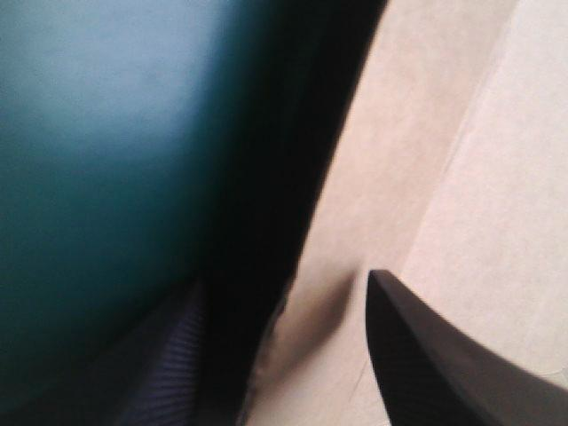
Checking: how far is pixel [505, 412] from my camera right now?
58 mm.
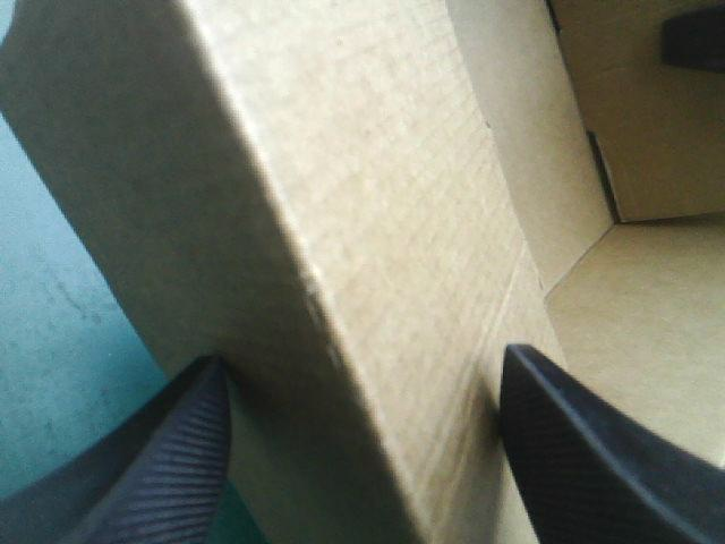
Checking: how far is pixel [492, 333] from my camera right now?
142 mm.
